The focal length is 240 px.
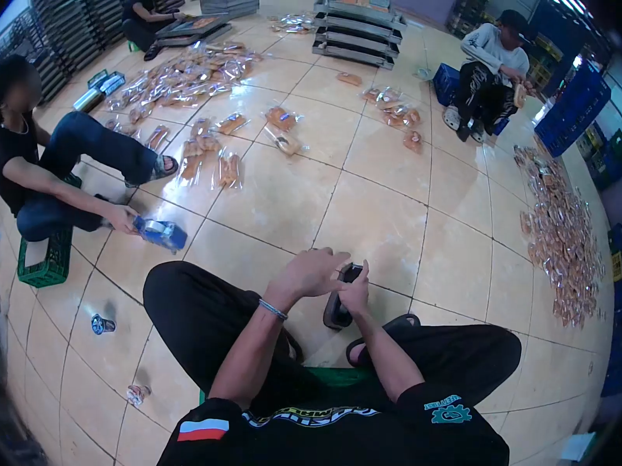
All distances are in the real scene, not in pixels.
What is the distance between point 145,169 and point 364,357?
105.6 cm

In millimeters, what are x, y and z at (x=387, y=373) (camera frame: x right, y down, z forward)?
(152, 275, 392)

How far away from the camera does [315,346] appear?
2.249 feet

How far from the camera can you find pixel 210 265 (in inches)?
29.70

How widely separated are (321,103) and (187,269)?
1.085m

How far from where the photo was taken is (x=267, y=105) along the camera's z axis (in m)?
1.058

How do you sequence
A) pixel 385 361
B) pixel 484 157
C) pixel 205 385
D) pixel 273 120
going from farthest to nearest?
pixel 484 157, pixel 273 120, pixel 385 361, pixel 205 385

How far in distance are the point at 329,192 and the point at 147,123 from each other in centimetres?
104.9

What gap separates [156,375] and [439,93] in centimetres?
216.7

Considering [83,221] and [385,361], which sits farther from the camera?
[83,221]

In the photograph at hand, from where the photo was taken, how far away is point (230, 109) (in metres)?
1.016

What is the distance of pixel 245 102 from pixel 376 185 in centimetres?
76.0

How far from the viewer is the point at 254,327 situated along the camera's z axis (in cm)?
31.5

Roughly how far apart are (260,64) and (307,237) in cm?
121.1

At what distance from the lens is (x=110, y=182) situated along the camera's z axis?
76.3 centimetres

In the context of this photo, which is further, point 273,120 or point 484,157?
point 484,157

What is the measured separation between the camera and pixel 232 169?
86.9 centimetres

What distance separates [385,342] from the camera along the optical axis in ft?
1.478

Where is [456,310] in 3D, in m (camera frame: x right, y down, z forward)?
(0.585, 0.309, 0.792)

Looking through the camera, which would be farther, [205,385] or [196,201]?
[196,201]

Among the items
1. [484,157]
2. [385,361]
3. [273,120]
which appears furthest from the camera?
[484,157]

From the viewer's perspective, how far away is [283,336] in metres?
0.587

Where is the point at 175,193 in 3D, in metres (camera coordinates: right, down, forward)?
(-0.536, -0.157, 0.831)
